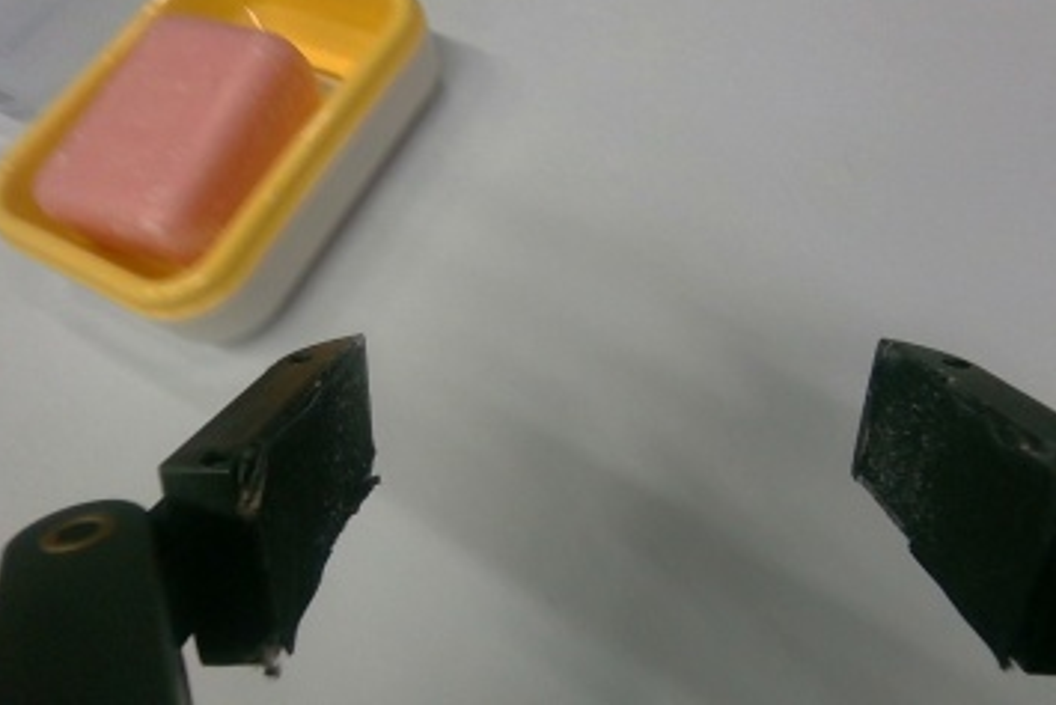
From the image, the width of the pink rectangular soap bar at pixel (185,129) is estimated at 7.9 centimeters.
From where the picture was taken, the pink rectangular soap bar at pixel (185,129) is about 18.3 centimeters away.
